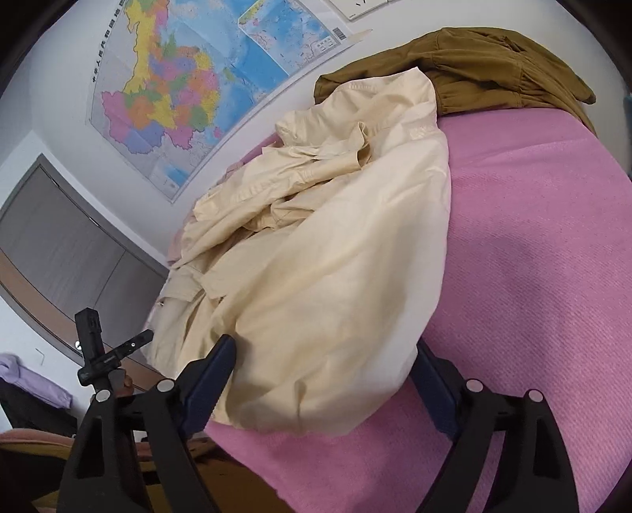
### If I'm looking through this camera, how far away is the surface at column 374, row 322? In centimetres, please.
Its depth is about 9 centimetres.

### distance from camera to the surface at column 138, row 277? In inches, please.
I'd say 52 inches.

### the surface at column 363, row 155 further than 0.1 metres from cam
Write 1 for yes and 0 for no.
1

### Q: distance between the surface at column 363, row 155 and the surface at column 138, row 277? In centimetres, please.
Looks like 168 centimetres.

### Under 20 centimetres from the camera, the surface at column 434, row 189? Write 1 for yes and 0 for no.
1

